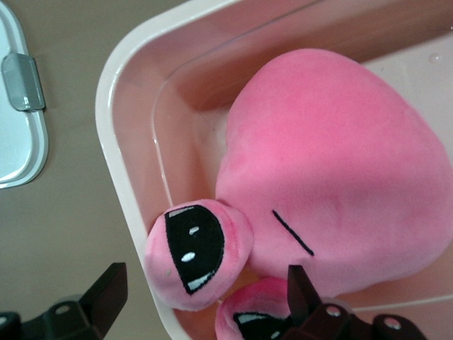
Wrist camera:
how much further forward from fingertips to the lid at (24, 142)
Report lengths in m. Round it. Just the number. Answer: 0.18
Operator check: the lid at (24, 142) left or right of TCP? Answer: left
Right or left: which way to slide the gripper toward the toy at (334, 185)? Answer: right
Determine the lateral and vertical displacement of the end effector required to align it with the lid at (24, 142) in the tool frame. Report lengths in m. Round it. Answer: 0.24 to the left, 0.08 up
